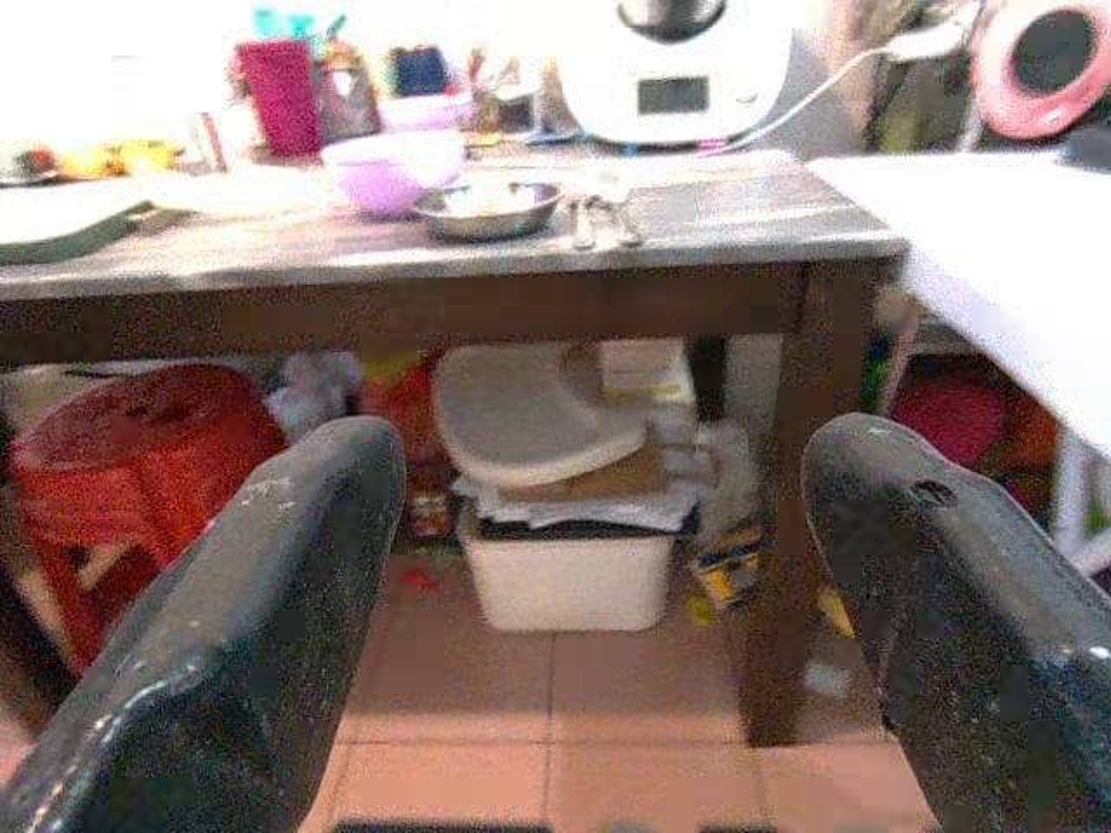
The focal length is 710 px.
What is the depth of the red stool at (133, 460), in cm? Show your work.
Actual span ~ 33.2 cm
Edges: (41, 563), (220, 365)
Apparent span = sqrt((220 - 41)**2 + (563 - 365)**2) = 267 px
Distance = focal length * actual span / apparent span = 710 * 33.2 / 267 = 88.3 cm
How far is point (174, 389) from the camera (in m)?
0.944
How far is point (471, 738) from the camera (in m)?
0.983
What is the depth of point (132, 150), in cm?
88.7
